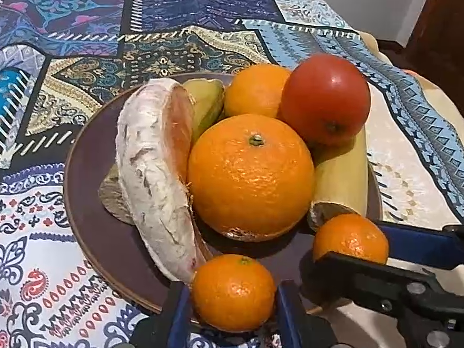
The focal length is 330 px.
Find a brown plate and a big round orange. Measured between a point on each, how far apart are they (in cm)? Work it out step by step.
Brown plate: at (113, 245), depth ≈ 15.3 cm
Big round orange: at (250, 169), depth ≈ 14.4 cm
Gap in the image plane ≈ 7.7 cm
Depth gap = 15.3 - 14.4 = 0.9 cm
Total distance = √(gap in the image plane² + depth gap²) = √(7.7² + 0.9²) = 7.8 cm
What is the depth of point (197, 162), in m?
0.151
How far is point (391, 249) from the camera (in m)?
0.153
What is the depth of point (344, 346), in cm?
7.9
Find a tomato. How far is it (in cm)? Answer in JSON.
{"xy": [324, 105], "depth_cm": 15.0}
